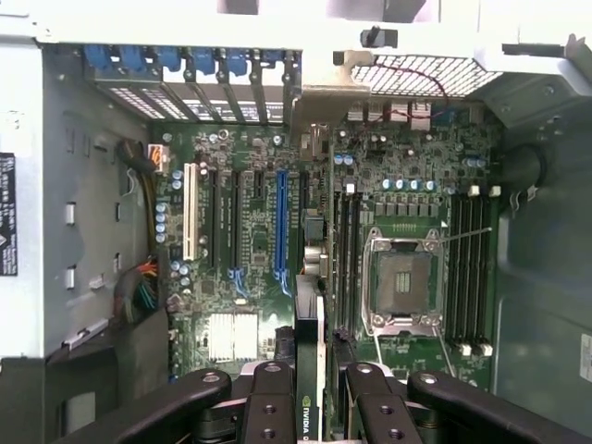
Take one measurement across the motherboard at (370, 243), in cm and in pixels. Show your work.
Real span ≈ 31.6 cm
Endpoints: (156, 234), (494, 249)
Span in the image = √((494 − 156)² + (249 − 234)²) = 338 px
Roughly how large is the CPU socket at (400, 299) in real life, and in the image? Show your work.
Real span ≈ 8.8 cm
Endpoints: (400, 333), (402, 237)
Span in the image = √((402 − 400)² + (333 − 237)²) = 96 px
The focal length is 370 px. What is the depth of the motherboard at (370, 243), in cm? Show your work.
Depth = focal length × real span ÷ span in the image = 370 × 31.6 ÷ 338 = 34.6 cm
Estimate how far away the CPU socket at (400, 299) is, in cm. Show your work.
Depth = focal length × real span ÷ span in the image = 370 × 8.8 ÷ 96 = 33.9 cm
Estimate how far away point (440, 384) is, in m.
0.096
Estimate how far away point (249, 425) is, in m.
0.076
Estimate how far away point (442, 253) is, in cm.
34.4
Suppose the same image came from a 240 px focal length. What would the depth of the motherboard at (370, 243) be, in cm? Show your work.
Depth = focal length × real span ÷ span in the image = 240 × 31.6 ÷ 338 = 22.4 cm
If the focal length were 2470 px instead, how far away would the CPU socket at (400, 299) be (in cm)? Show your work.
Depth = focal length × real span ÷ span in the image = 2470 × 8.8 ÷ 96 = 226.4 cm
